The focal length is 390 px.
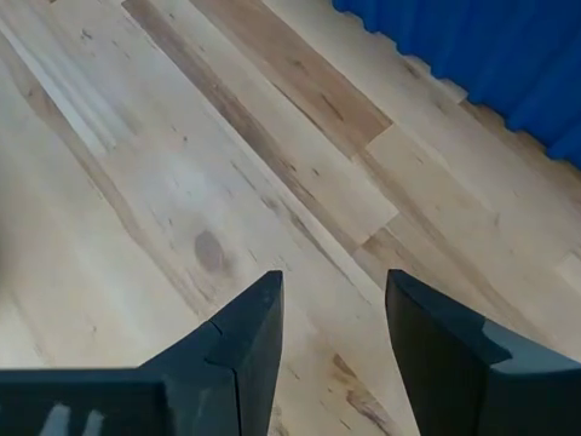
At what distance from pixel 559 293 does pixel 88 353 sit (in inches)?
11.51

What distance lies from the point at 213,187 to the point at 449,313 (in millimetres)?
222

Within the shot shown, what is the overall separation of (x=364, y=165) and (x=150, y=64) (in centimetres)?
19.2

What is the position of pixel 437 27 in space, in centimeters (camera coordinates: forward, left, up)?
(25.6, -9.7, 12.6)

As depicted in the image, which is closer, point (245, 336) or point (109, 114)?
point (245, 336)

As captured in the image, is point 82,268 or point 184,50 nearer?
point 82,268

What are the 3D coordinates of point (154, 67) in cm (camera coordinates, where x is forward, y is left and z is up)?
(31.9, 10.9, 12.1)

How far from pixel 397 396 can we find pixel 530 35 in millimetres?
213

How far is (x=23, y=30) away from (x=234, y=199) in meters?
0.253

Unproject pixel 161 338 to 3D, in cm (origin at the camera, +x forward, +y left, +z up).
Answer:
(24.5, 8.0, -7.5)

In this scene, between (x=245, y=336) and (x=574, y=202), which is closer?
(x=245, y=336)

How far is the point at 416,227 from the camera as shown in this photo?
0.255 metres

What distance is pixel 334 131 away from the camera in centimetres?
28.5

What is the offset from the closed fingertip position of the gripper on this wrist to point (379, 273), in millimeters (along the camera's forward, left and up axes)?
(139, -42, -16)

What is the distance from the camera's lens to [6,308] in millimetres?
261

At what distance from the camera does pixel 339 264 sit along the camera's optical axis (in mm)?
251

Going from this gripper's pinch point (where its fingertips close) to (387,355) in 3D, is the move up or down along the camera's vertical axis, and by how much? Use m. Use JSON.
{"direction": "down", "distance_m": 0.062}

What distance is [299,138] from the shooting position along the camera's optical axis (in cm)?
28.5

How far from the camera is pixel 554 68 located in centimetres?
21.0

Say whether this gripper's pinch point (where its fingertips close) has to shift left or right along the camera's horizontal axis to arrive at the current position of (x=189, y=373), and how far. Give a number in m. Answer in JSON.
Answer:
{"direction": "left", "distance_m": 0.024}

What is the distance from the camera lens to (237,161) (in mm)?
283

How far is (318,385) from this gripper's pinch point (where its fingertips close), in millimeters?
143

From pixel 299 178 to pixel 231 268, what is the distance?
77mm

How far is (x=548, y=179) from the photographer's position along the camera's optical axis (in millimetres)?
259

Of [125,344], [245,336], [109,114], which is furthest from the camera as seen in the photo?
[109,114]

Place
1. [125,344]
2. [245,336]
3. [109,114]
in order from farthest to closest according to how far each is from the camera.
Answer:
[109,114], [125,344], [245,336]

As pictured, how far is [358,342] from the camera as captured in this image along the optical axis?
0.234 metres
